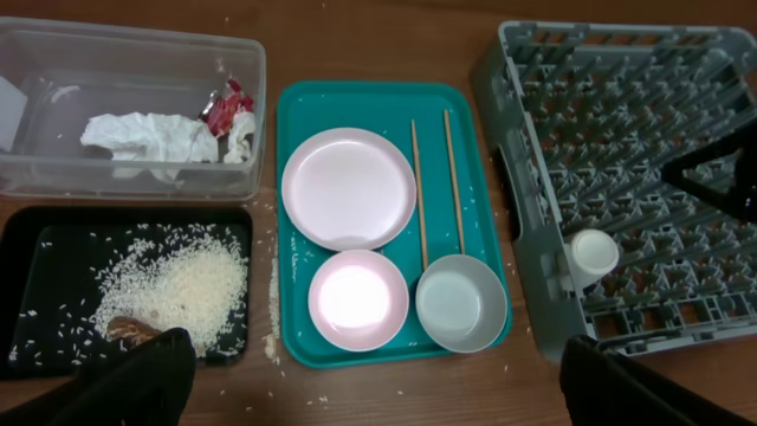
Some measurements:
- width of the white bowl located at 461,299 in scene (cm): 11.9
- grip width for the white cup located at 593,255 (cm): 7.1
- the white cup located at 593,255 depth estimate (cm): 46.0
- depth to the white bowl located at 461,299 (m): 0.521
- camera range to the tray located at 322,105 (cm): 59.3
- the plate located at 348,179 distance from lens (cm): 55.5
